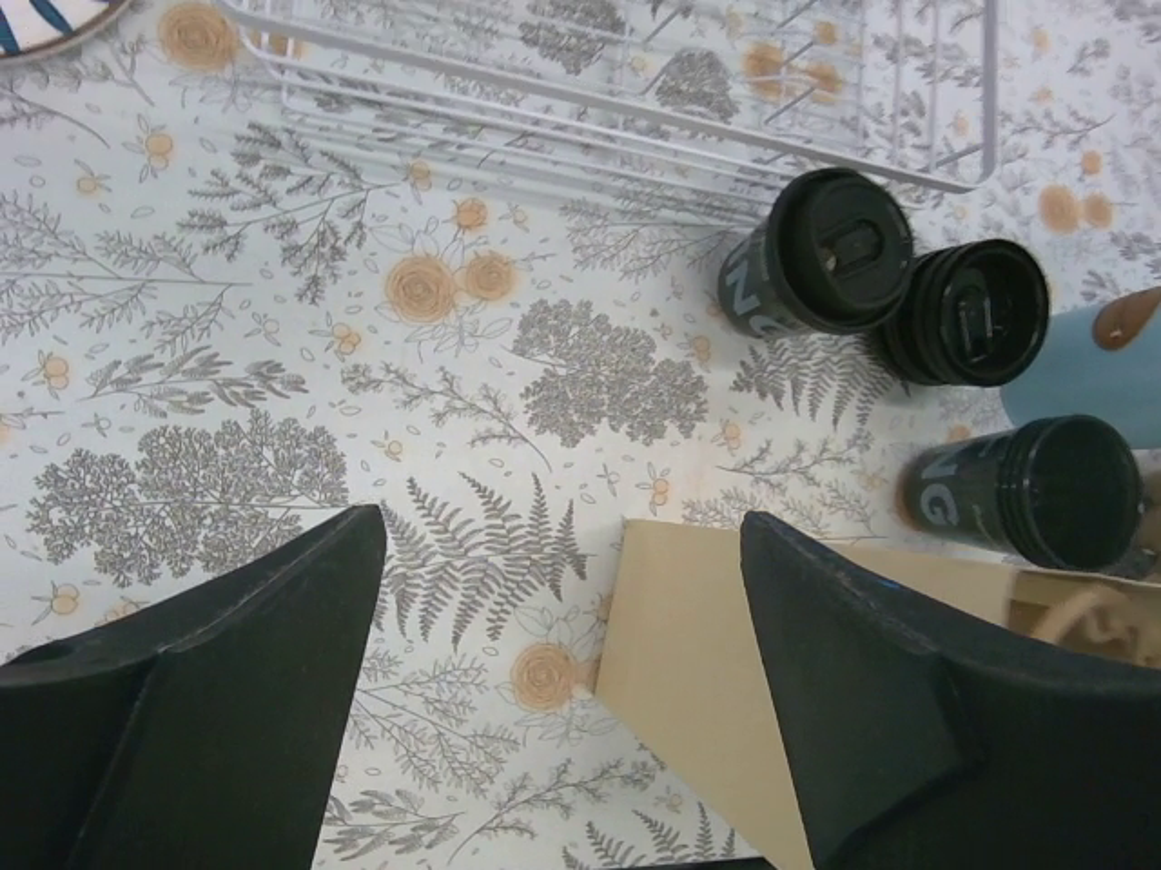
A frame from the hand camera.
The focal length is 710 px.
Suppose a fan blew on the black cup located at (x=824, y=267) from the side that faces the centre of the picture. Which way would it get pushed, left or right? right
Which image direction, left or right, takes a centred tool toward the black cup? right
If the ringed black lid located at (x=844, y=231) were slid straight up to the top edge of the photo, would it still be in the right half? yes
